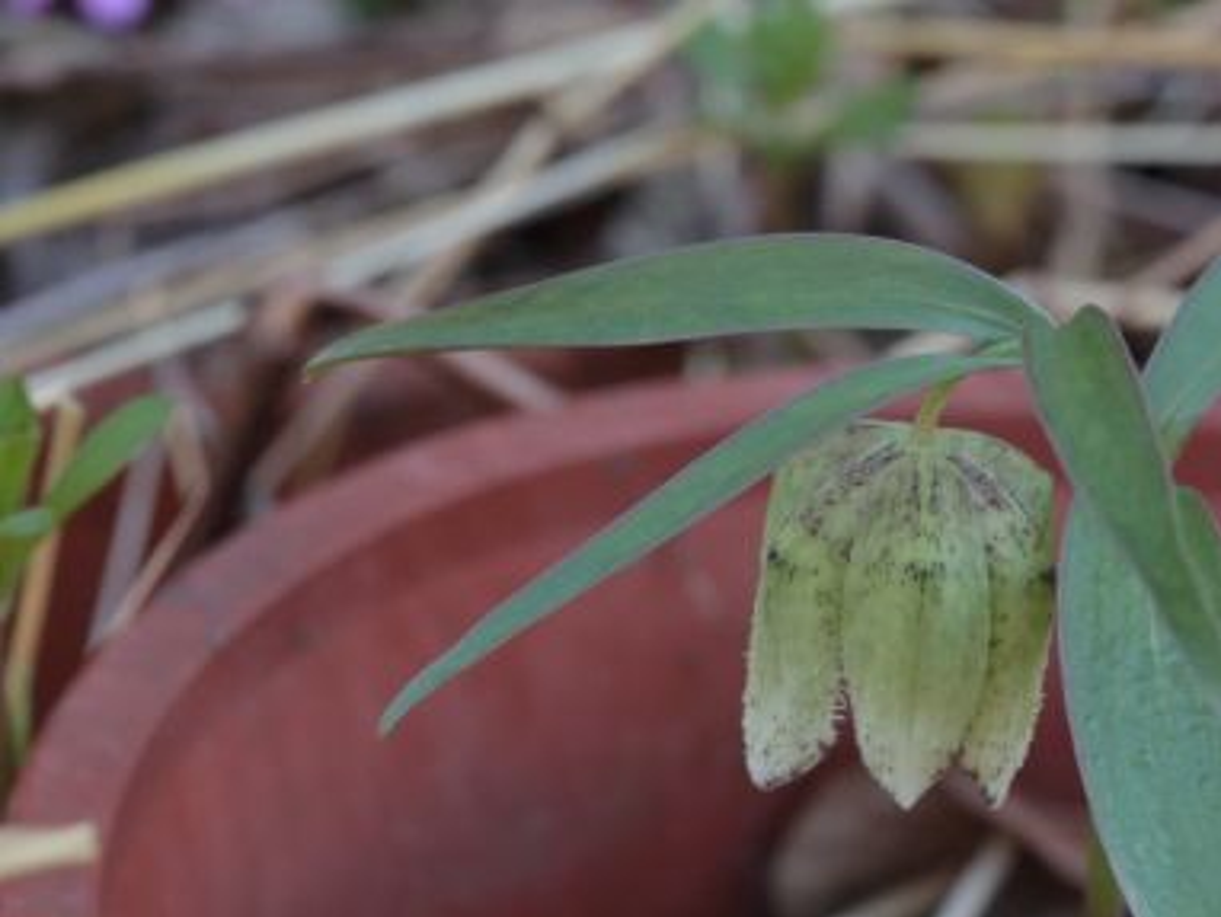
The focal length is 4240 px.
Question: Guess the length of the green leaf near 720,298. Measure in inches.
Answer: 1.8

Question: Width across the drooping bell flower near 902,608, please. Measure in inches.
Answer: 0.9

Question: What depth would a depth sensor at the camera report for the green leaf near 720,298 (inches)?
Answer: 10.6

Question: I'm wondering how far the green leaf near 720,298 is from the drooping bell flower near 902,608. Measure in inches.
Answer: 0.9

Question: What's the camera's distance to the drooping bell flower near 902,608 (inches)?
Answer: 10.6

